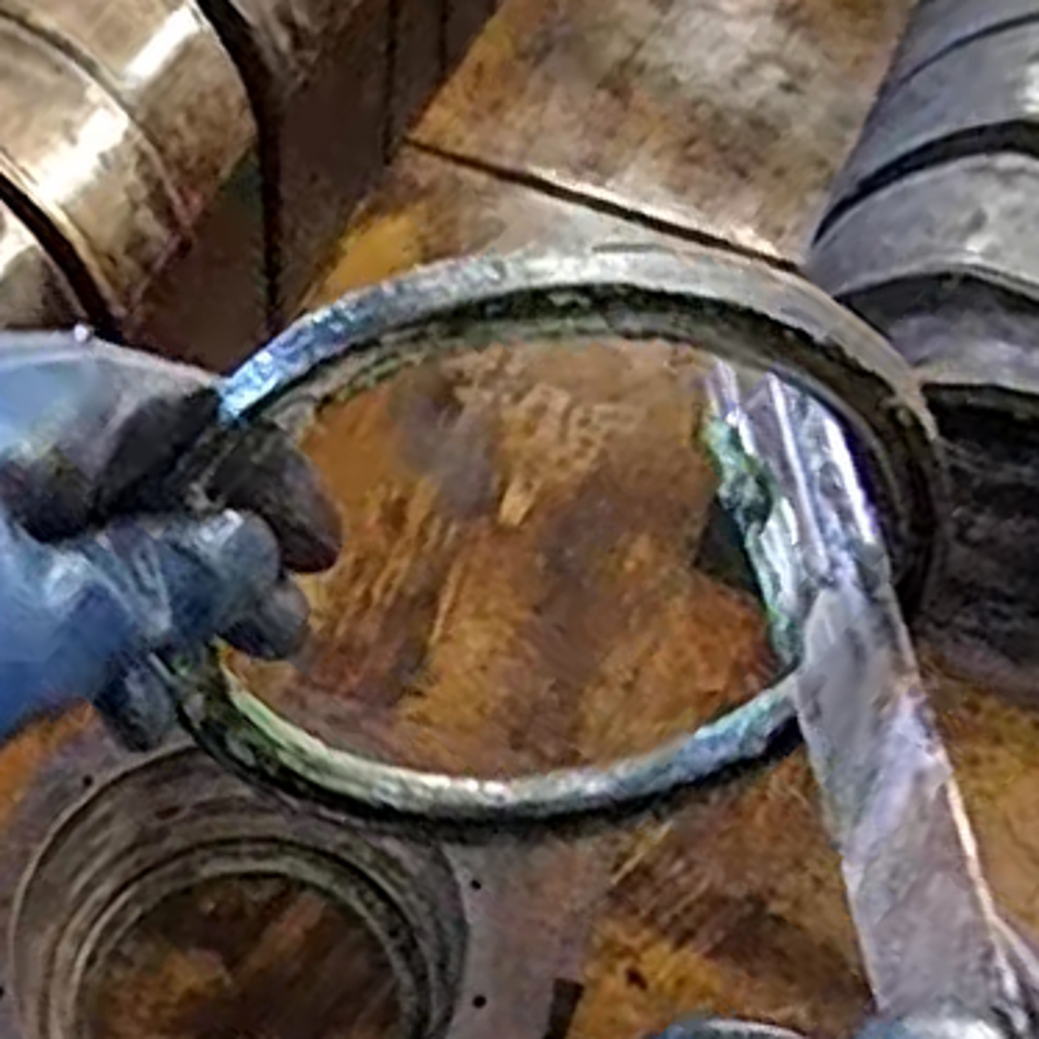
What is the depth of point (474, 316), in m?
0.388
